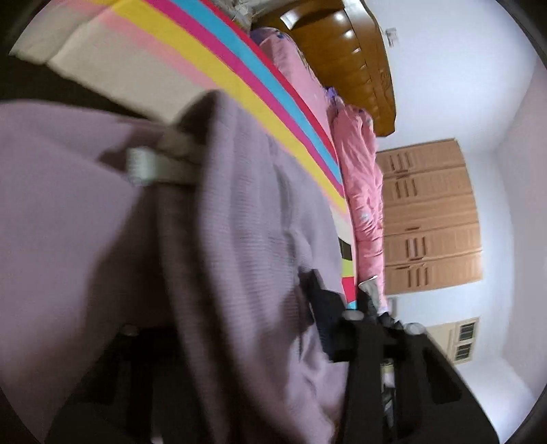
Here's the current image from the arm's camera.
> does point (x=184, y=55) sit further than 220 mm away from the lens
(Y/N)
N
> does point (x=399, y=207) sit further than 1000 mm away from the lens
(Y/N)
Y
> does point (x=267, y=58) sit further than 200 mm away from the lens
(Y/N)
Y
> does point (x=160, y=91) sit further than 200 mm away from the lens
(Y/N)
N
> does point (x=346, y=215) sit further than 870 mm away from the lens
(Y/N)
N
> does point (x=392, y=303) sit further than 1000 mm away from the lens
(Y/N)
Y
